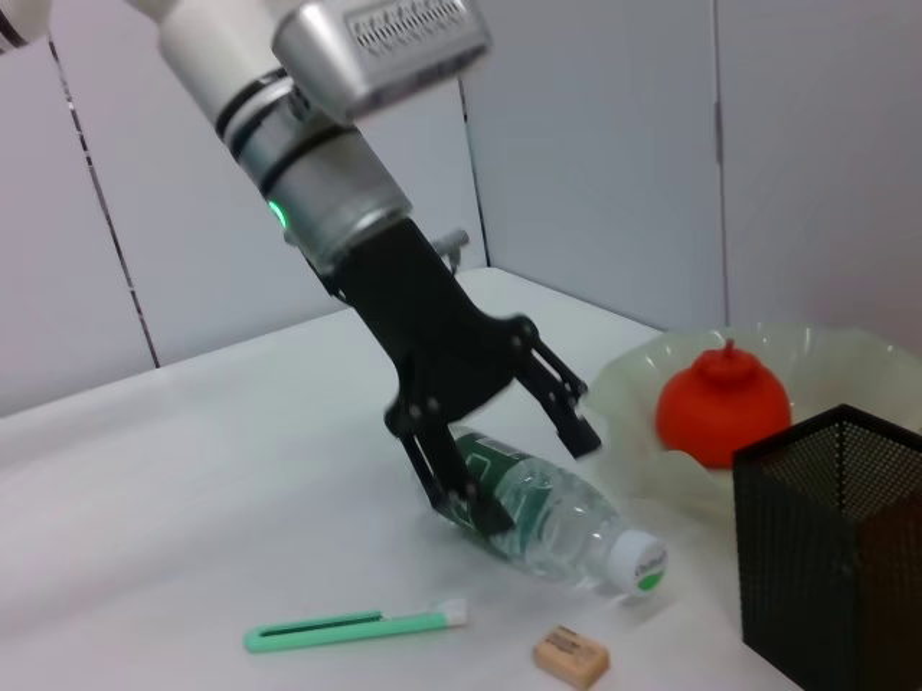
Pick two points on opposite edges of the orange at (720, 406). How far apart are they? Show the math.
Real size ≈ 8.5 cm
Endpoints: (665, 447), (770, 371)
Size in the image = √((770 − 665)² + (447 − 371)²) = 130 px
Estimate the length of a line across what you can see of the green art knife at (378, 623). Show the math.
Real size ≈ 12.6 cm
Endpoints: (243, 643), (466, 611)
Size in the image = √((466 − 243)² + (643 − 611)²) = 225 px
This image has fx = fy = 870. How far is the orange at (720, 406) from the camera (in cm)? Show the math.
Distance = focal length × real size ÷ size in the image = 870 × 8.5 ÷ 130 = 56.9 cm
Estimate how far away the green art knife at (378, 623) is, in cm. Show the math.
Distance = focal length × real size ÷ size in the image = 870 × 12.6 ÷ 225 = 48.7 cm
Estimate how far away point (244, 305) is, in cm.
95.9
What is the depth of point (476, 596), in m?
0.503
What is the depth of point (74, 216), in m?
0.849
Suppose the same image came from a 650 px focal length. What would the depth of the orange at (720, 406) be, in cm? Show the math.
Distance = focal length × real size ÷ size in the image = 650 × 8.5 ÷ 130 = 42.5 cm
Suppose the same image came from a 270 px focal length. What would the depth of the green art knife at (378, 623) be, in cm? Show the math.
Distance = focal length × real size ÷ size in the image = 270 × 12.6 ÷ 225 = 15.1 cm
